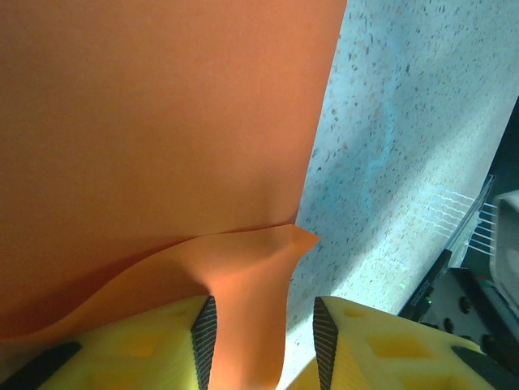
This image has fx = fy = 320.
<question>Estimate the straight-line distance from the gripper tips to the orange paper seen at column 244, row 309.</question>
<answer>roughly 1.9 cm</answer>
